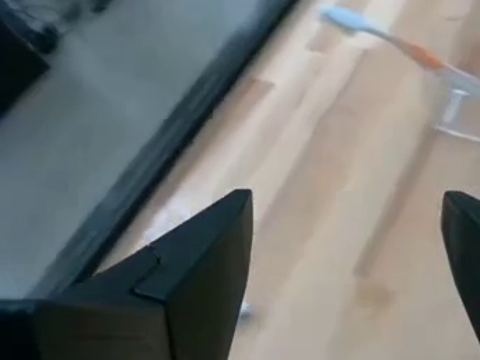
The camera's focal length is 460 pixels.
the toothbrush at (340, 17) along-axis offset from fingertips (centimeters) = 20.3
tool-frame up/down offset to the toothbrush (centimeters) = up by 2.3
